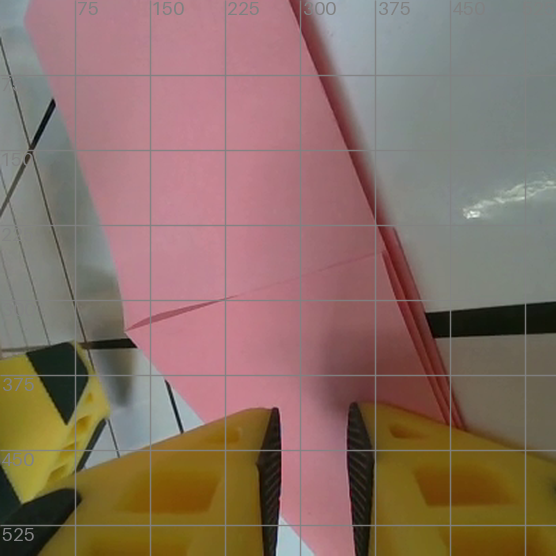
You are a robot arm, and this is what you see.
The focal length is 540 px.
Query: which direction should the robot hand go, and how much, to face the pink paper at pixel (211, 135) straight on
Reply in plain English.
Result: Shift 2.2cm to the left and 4.1cm up.
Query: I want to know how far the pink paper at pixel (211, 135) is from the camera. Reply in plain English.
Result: Roughly 11.3cm.
